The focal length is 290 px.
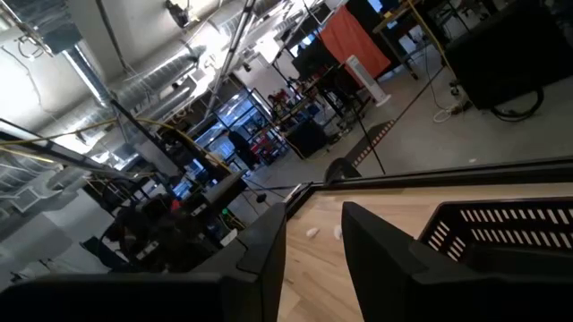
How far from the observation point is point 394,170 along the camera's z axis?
2.565 meters

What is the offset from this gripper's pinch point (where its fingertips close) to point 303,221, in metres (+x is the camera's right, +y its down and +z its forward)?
(0.026, 0.127, 0.616)

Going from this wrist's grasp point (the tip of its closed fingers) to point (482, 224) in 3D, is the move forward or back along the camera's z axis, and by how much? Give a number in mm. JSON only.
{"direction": "forward", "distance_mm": 186}

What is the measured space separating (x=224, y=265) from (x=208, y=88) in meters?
4.915

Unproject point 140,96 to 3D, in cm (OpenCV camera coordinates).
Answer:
(-192.0, -86.0, 375.6)

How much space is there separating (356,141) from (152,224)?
11.579 ft

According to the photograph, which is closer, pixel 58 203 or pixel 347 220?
pixel 347 220

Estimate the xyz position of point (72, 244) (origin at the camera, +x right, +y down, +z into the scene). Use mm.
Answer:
(-3040, 1158, 4075)

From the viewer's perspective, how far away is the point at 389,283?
0.227ft

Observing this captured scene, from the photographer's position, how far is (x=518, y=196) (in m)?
0.330

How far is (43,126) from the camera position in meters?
3.315

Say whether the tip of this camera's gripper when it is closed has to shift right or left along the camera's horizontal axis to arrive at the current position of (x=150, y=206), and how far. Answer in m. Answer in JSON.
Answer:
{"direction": "left", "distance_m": 0.285}

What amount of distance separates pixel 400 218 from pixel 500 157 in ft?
5.595

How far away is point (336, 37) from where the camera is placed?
4.153 metres

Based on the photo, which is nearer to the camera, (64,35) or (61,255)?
(64,35)

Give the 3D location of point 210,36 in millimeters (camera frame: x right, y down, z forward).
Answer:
(-1093, -1780, 4093)

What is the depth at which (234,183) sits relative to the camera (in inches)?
47.12

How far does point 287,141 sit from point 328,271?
169.37 inches

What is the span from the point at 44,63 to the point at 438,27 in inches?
142.06

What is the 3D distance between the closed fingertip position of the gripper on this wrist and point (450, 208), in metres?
0.265

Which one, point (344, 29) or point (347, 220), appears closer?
point (347, 220)

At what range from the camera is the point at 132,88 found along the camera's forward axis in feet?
11.839

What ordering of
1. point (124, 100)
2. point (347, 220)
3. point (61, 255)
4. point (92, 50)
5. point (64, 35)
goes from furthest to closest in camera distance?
1. point (61, 255)
2. point (124, 100)
3. point (92, 50)
4. point (64, 35)
5. point (347, 220)

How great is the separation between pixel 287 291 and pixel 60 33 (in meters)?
2.488

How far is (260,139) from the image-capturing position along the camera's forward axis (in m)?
4.958

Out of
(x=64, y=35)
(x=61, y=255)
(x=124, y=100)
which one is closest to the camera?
(x=64, y=35)

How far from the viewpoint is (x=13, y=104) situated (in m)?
2.783
